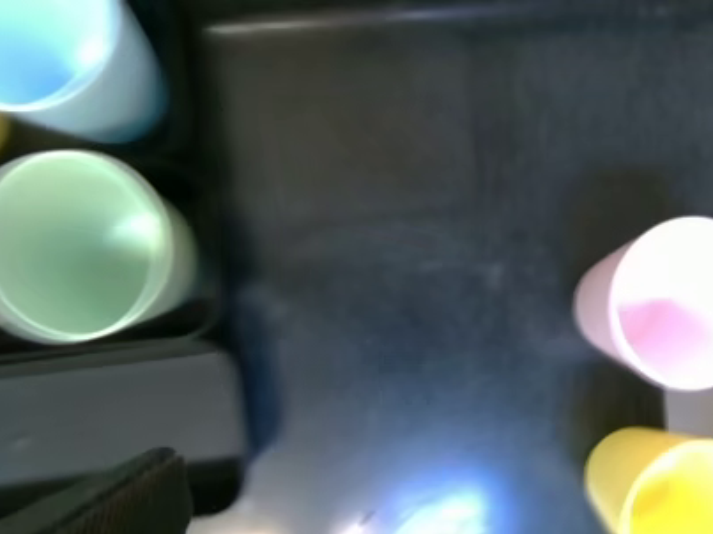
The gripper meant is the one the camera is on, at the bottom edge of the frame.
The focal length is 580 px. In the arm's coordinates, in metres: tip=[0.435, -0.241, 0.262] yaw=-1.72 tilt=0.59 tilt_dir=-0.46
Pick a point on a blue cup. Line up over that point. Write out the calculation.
Blue cup: pixel (27, 55)
Going straight down, the gripper lands at: (372, 418)
Error right in the image ≈ -0.161 m
Error up in the image ≈ 0.164 m
Image right, in the arm's axes = (cos(yaw), sin(yaw)) = (cos(-1.72), sin(-1.72)) = (-0.149, -0.989)
Image up, in the arm's axes = (-sin(yaw), cos(yaw)) = (0.989, -0.149)
Move = error right × image right + error up × image up = -0.161 × (-0.149, -0.989) + 0.164 × (0.989, -0.149) = (0.186, 0.135) m
Target = tip + move = (0.435, -0.241) + (0.186, 0.135) = (0.621, -0.106) m
Length of the move = √(0.186² + 0.135²) = 0.230 m
Lined up already (within 0.02 m)? 0.230 ≥ 0.02, so no
